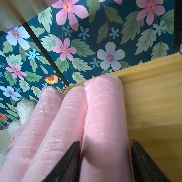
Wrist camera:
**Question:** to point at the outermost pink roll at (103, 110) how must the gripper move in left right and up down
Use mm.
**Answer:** The horizontal and vertical correction to target the outermost pink roll at (103, 110) is 4 mm to the left and 17 mm up.

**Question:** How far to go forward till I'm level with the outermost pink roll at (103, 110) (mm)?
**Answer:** Depth-wise, along the approach, the outermost pink roll at (103, 110) lies in front of the fingers by 30 mm.

